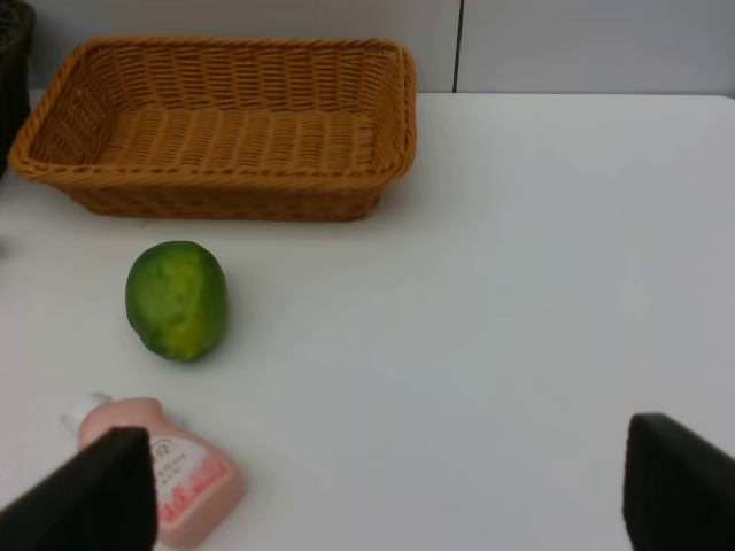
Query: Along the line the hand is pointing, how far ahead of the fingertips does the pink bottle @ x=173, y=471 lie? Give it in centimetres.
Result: 18.4
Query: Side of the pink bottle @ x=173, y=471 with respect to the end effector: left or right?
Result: left
